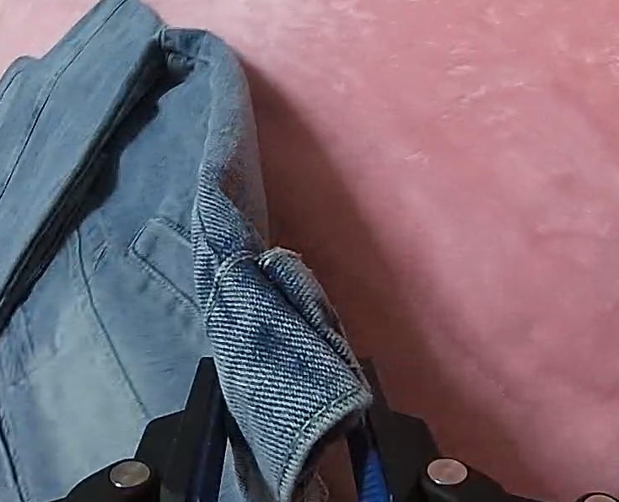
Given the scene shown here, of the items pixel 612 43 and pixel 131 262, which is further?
pixel 131 262

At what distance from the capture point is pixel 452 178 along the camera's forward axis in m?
0.200

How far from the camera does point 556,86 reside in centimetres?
19.0

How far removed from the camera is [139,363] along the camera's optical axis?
237 millimetres

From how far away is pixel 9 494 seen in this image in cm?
25.2

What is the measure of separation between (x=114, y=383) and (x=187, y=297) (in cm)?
5.9

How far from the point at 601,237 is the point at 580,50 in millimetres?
85

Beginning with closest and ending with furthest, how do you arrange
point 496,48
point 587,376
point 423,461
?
point 423,461 < point 587,376 < point 496,48

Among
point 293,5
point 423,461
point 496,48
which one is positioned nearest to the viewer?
point 423,461

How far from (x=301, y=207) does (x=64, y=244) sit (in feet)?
0.574

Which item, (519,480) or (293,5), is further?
(293,5)

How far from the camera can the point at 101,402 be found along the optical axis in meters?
0.239

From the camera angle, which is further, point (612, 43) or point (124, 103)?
point (124, 103)

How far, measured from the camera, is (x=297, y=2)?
0.286 m

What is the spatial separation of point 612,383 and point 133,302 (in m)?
0.219

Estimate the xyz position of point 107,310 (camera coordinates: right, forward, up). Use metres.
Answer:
(-0.107, 0.261, -0.032)

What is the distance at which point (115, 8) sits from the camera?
0.389 m

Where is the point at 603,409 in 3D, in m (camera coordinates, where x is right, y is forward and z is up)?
(0.097, 0.145, -0.052)

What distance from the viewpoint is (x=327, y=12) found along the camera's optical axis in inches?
10.62

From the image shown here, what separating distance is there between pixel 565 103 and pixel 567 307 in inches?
3.26

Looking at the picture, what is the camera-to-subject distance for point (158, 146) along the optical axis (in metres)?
0.292

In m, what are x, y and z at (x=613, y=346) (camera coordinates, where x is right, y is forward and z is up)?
(0.103, 0.152, -0.032)

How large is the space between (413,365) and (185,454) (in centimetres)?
11.5
